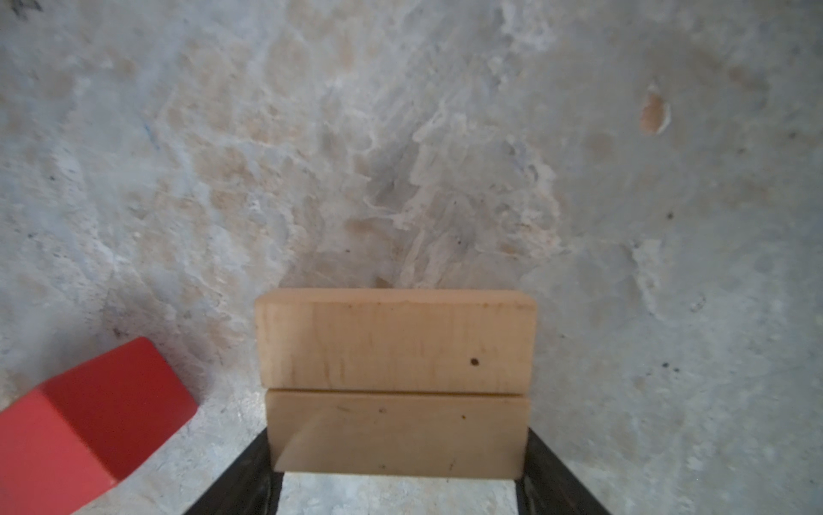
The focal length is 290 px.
Quick one: depth of the plain tan wooden bar at [378, 340]?
A. 0.08 m B. 0.04 m
A
how much sideways and how much vertical for the gripper to target the red arch block
A. right by 0.08 m and down by 0.02 m B. right by 0.08 m and up by 0.02 m C. left by 0.08 m and down by 0.02 m D. left by 0.08 m and up by 0.02 m
D
Which direction, up or down in its own view, must the hand go to point right at the plain tan wooden bar at [378, 340]?
A. up B. down
A
